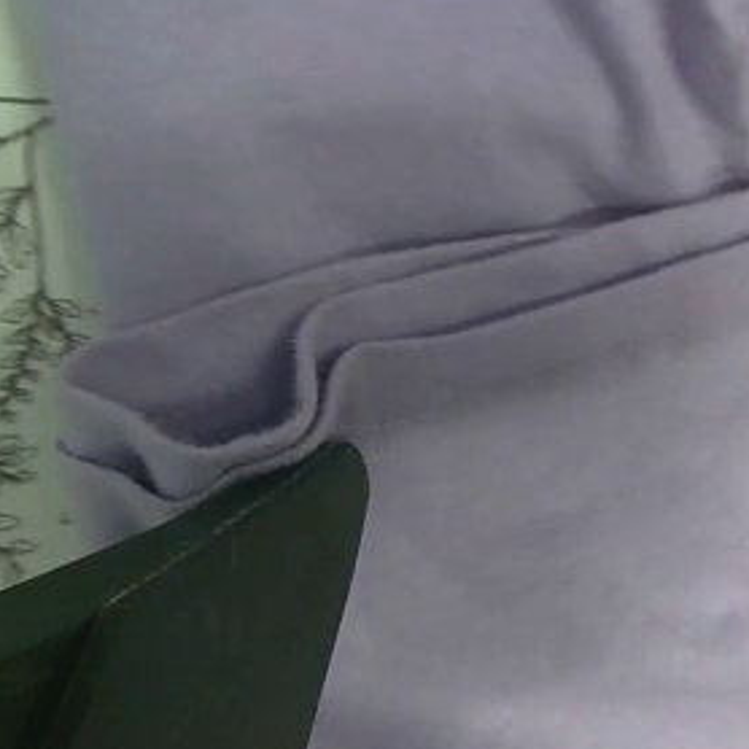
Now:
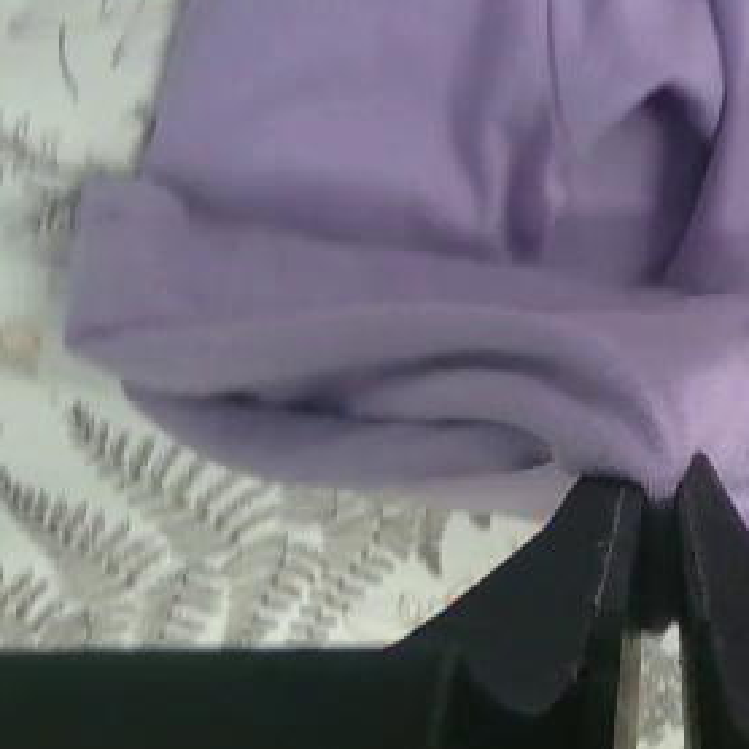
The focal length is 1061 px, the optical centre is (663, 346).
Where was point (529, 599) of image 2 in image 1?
on the gripper
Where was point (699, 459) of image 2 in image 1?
moved
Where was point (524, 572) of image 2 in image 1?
on the gripper
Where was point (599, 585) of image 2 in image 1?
on the gripper
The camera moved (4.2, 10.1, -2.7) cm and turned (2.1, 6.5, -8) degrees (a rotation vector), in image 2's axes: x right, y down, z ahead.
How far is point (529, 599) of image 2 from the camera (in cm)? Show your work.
In image 1: it moves with the camera, so can't triangulate
Estimated depth: about 9.0 cm
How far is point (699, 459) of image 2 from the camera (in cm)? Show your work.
In image 1: it moved, so can't triangulate
Estimated depth: about 13.8 cm
